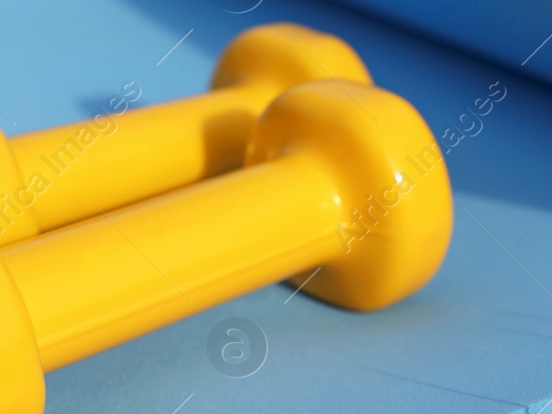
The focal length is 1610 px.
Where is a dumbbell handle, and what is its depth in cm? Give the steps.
Pixel: (175, 255)
Edge pixels: (29, 308), (336, 197)
Apparent span = sqrt((336 - 29)**2 + (308 - 197)**2) = 326 px
True span ~ 8.3 cm
Depth = focal length * true span / apparent span = 1610 * 8.3 / 326 = 41.0 cm
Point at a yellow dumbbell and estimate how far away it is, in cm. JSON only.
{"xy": [119, 277], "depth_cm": 39.5}
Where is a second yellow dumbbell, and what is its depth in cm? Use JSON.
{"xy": [77, 150], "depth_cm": 45.3}
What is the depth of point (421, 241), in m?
0.431
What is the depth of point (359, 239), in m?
0.435
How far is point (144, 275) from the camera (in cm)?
39.8
